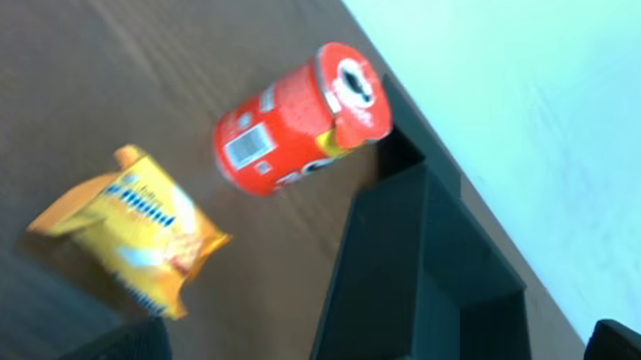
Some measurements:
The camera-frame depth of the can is 10.3 inches.
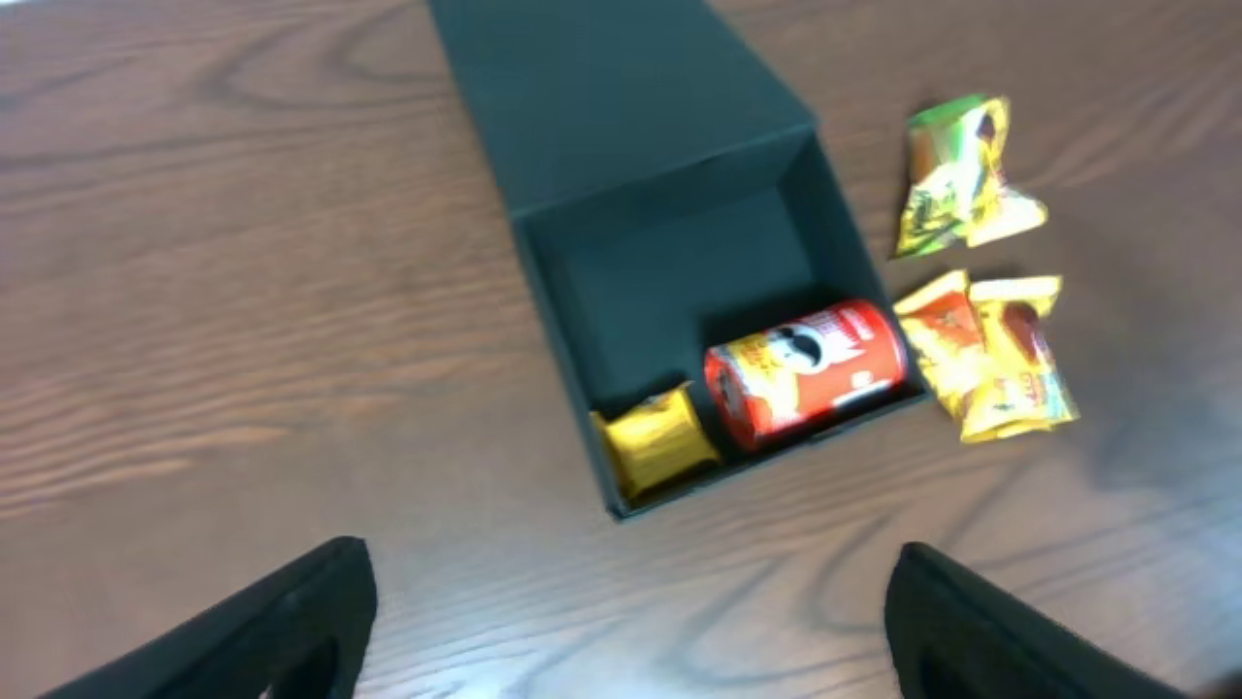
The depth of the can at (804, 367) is 14.6 inches.
